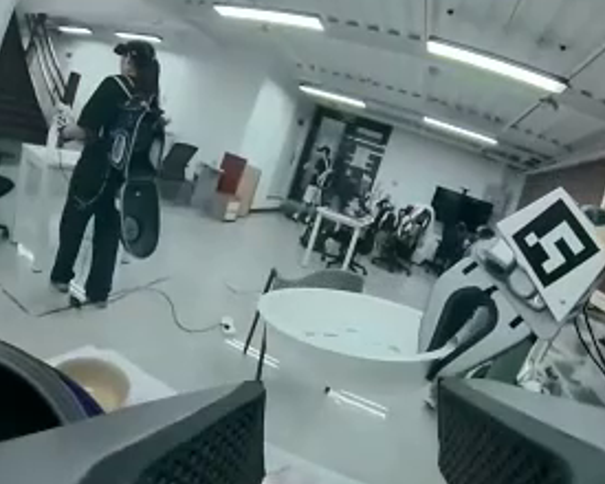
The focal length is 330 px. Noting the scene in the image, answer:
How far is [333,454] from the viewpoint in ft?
4.797

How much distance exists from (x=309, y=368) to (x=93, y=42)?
20.957 feet

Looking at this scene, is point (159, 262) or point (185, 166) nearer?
point (159, 262)

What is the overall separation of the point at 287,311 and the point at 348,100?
4884 millimetres

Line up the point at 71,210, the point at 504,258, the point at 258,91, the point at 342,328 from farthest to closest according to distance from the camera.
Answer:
the point at 258,91 > the point at 71,210 > the point at 342,328 > the point at 504,258

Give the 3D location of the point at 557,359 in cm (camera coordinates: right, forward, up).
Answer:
(183.2, 196.9, -89.9)

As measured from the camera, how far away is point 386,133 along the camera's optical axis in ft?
15.524

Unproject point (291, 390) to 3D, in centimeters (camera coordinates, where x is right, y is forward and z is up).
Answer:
(-7.5, 186.3, -85.7)

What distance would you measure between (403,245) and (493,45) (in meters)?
3.143

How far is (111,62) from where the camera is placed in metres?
4.542

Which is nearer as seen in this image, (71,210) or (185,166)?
(71,210)

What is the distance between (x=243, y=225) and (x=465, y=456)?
198.58 inches

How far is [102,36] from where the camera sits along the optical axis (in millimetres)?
4511

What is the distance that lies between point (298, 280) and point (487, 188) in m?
4.278

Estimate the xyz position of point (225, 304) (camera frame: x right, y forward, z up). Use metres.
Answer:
(-0.606, 2.613, -0.493)

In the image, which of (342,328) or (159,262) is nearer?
(342,328)

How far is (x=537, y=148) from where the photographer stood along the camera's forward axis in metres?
4.310

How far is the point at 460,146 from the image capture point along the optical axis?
460.2 centimetres

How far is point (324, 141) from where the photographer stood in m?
4.909

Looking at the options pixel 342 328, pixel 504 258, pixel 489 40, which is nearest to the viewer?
pixel 504 258

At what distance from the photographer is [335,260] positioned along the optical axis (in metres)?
4.581

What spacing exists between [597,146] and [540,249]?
490.6cm

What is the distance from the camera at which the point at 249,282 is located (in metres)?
3.147
